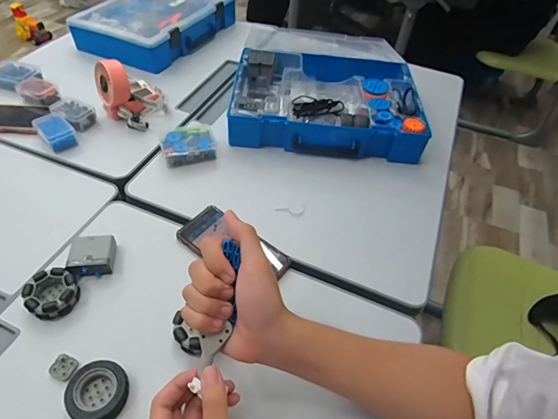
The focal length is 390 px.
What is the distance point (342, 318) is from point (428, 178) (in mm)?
327

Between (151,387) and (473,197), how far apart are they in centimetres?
144.6

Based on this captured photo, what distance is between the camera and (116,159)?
0.66 meters

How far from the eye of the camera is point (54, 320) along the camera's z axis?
1.512 ft

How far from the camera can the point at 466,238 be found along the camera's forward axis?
1.41 metres

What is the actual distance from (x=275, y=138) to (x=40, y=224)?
0.41 meters

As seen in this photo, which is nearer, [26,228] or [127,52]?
[26,228]

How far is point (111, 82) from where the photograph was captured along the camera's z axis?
0.69 meters

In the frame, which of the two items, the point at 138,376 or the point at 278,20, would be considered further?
the point at 278,20

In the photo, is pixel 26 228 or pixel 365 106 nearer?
pixel 26 228

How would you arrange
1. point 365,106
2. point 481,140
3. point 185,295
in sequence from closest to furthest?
point 185,295, point 365,106, point 481,140

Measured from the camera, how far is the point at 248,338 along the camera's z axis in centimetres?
35.7

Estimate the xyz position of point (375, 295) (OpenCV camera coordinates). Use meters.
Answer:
(0.132, 0.118, 0.533)

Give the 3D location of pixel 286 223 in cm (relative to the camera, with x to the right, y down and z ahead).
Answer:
(1.1, 2.3, 60.6)

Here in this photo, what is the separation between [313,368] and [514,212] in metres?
1.40

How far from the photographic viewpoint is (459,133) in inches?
71.48

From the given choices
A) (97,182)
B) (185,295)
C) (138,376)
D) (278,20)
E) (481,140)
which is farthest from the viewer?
(278,20)

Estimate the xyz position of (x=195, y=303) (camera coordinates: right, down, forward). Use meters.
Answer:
(-0.078, 0.087, 0.356)

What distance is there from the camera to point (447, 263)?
4.231 ft

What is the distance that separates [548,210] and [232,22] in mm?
1321

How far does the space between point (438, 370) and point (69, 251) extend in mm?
462

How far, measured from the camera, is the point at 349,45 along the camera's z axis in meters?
1.03

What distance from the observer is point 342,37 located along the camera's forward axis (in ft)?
3.48
